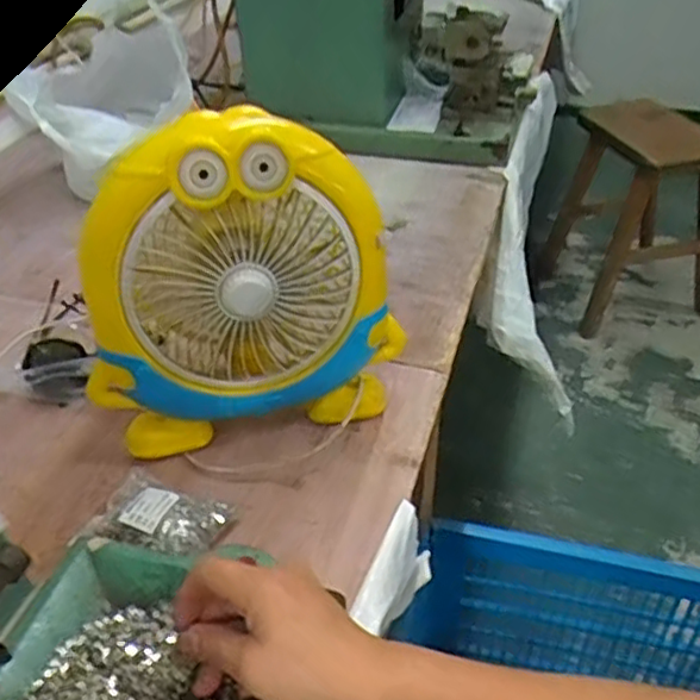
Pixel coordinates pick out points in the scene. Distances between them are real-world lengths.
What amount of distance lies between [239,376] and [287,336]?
0.05 meters

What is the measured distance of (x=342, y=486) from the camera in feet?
2.04

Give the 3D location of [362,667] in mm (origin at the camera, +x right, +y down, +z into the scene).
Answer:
(6, 162, 377)

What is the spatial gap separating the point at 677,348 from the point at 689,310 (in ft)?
0.74

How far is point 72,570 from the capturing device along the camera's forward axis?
1.562 ft

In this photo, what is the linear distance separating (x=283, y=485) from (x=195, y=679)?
0.733ft

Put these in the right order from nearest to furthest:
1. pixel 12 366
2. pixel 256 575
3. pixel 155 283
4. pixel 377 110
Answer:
pixel 256 575 → pixel 155 283 → pixel 12 366 → pixel 377 110

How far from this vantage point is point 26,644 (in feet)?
1.45

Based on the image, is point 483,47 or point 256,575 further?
point 483,47

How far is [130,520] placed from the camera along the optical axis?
551mm

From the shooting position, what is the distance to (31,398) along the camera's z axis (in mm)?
705

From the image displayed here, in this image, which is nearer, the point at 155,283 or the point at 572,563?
the point at 155,283

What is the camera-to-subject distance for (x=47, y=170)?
3.540ft

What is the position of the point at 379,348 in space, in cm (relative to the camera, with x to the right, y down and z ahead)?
(2.6, -0.2, 66.8)

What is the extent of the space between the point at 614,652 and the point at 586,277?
54.17 inches

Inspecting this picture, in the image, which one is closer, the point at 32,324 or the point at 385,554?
the point at 385,554

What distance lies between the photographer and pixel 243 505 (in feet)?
1.98

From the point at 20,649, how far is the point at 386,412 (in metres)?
0.36

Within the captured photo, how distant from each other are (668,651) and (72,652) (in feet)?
2.97

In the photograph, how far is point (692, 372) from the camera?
1.92m

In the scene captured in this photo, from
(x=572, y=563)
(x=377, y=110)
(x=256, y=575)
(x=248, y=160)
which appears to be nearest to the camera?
(x=256, y=575)

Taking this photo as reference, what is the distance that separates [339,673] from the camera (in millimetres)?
374

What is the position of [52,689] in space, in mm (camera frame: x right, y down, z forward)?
(-169, 193, 421)
